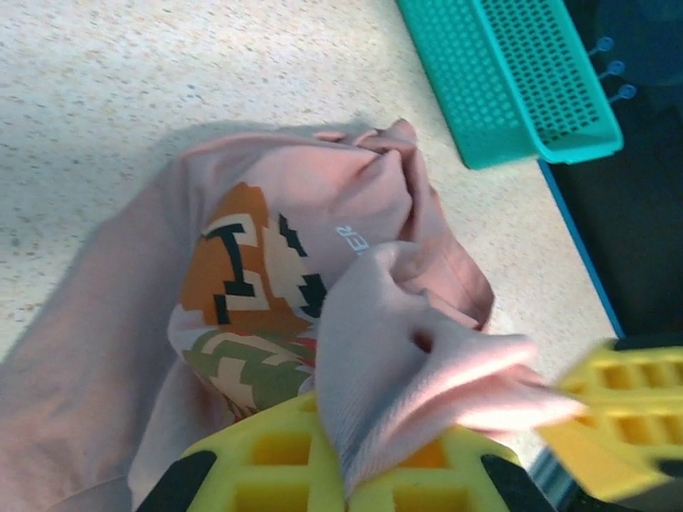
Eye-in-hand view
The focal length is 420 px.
depth reading for the spot at pixel 137,386 = 233 millimetres
deeper of the printed graphic near 251,288 and the spot at pixel 185,136 = The spot at pixel 185,136
the spot at pixel 342,424 camera depth = 72 millimetres
lens-to-spot at pixel 465,188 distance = 504 millimetres
farther item, the spot at pixel 69,440 vs the spot at pixel 550,358 = The spot at pixel 550,358
the spot at pixel 31,446 observed depth = 214 millimetres
spatial distance the printed graphic near 251,288 to the spot at pixel 69,440 = 124 millimetres
